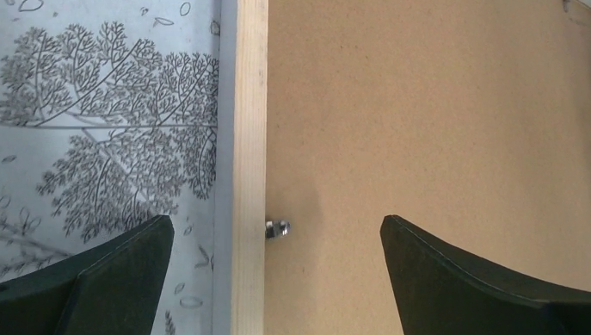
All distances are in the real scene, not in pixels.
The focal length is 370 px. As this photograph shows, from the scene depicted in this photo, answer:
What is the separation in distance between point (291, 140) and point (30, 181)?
0.112 meters

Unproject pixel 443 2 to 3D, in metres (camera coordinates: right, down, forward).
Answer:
(0.104, -0.116, 0.264)

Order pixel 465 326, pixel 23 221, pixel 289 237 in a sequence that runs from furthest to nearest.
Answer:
pixel 289 237 → pixel 23 221 → pixel 465 326

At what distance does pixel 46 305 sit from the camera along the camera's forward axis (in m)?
0.067

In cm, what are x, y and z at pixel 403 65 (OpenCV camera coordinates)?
(6.8, -6.4, 23.7)

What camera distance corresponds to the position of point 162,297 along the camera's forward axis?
15.0 cm

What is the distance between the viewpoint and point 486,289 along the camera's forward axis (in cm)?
7.5

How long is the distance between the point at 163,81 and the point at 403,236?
4.61 inches

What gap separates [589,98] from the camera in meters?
0.365

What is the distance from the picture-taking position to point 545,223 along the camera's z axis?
30.3cm

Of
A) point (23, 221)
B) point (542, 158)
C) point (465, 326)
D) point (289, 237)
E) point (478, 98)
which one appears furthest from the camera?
point (542, 158)

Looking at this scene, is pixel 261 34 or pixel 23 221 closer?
pixel 23 221

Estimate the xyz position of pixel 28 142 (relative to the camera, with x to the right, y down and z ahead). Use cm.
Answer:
(-9.8, -0.9, 13.1)

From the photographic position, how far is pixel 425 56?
0.248m

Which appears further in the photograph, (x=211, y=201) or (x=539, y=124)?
(x=539, y=124)

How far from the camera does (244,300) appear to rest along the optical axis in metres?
0.159

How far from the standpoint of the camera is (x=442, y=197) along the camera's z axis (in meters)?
0.243

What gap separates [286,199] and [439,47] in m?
0.160

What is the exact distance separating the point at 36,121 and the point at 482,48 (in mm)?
288

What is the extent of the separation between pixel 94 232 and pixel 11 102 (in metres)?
0.056

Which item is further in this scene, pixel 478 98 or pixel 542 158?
pixel 542 158

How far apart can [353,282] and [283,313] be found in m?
0.044

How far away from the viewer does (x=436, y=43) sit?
25.6 centimetres
